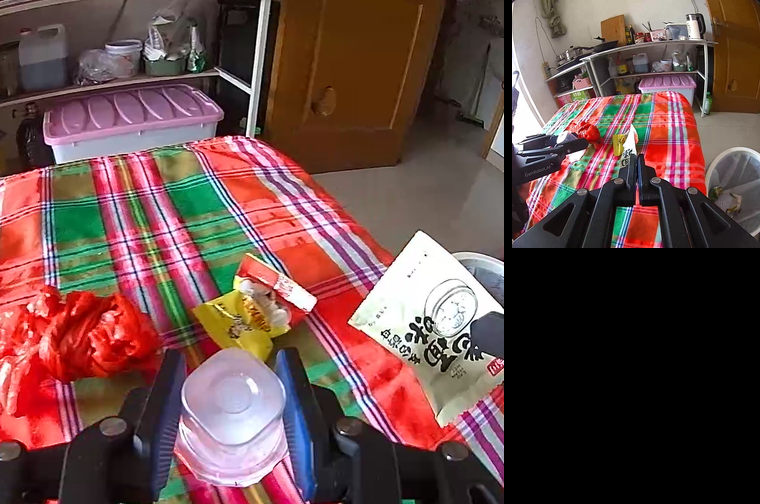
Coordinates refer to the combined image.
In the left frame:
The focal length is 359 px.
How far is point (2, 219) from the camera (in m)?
0.270
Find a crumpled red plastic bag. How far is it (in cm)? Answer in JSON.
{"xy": [59, 340], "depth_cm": 15.5}
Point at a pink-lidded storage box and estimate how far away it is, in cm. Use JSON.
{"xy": [130, 121], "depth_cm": 91.6}
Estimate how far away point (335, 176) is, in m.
1.418
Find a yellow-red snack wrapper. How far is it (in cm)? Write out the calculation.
Location: (255, 307)
Edges: (219, 345), (284, 275)
Apparent size = √((284 − 219)² + (345 − 275)²) = 96 px
Physical size ≈ 5.9 cm
Distance from the camera = focal length × physical size / apparent size = 359 × 5.9 / 96 = 22.1 cm
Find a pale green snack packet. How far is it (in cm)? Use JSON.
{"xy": [429, 324], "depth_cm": 14.1}
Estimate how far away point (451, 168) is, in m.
1.722
